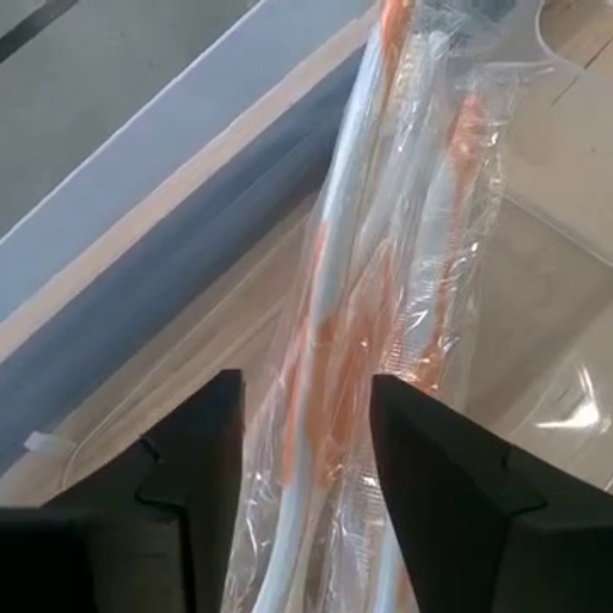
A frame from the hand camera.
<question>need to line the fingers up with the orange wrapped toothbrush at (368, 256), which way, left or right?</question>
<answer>right</answer>
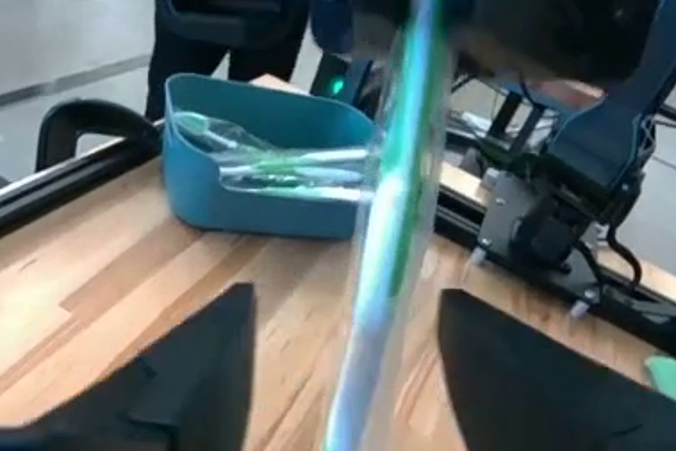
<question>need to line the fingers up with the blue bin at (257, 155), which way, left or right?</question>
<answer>left</answer>
